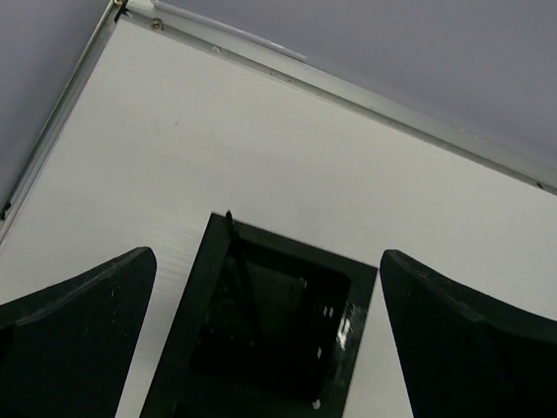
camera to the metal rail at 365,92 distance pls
16.4 in
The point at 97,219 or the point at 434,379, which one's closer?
The point at 434,379
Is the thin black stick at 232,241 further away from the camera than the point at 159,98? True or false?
False
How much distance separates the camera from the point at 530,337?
2.5 in
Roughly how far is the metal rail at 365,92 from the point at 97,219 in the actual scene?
11.7 in
